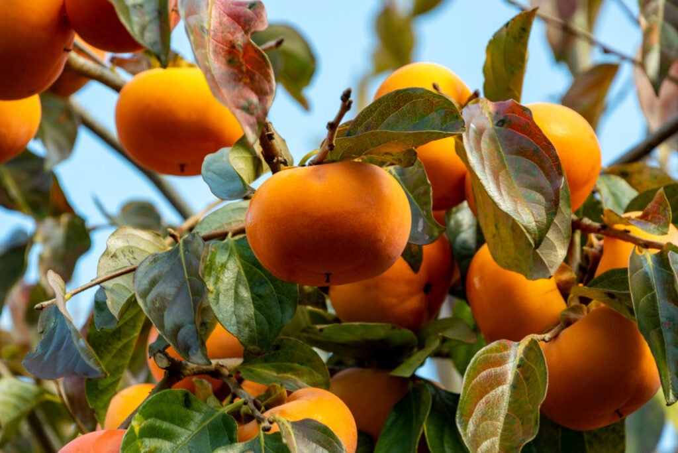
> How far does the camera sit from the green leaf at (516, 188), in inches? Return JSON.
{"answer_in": 22.4}
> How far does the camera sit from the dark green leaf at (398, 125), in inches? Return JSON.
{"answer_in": 21.5}
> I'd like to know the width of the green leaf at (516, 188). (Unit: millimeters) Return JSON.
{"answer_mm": 42}
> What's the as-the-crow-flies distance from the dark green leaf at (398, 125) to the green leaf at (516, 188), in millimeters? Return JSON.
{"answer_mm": 65}
